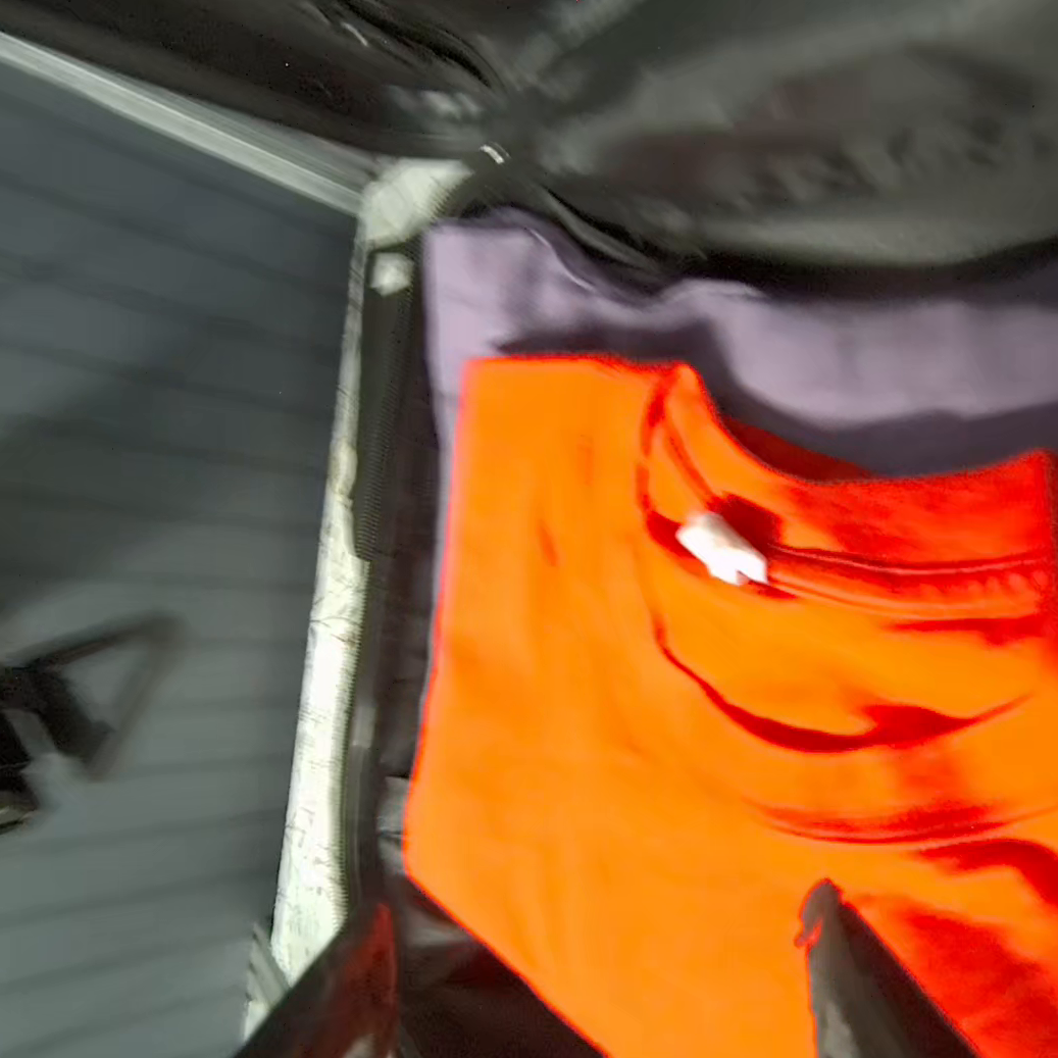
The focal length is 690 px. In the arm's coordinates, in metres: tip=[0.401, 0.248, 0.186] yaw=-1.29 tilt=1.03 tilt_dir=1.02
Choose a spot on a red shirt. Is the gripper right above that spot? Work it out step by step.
Red shirt: pixel (1012, 761)
Spot straight below the gripper: (910, 850)
Error right in the picture ≈ 0.022 m
Error up in the picture ≈ 0.020 m
Picture right, in the arm's axes = (cos(yaw), sin(yaw)) = (cos(-1.29), sin(-1.29)) = (0.277, -0.961)
Picture up, in the arm's axes = (-sin(yaw), cos(yaw)) = (0.961, 0.277)
Move = error right * picture right + error up * picture up = 0.022 * (0.277, -0.961) + 0.020 * (0.961, 0.277) = (0.025, -0.016) m
New position = tip + move = (0.401, 0.248) + (0.025, -0.016) = (0.426, 0.232) m
Distance to move = sqrt(0.025^2 + (-0.016)^2) = 0.030 m
Lined up (within 0.02 m)? 0.030 >= 0.02, so no
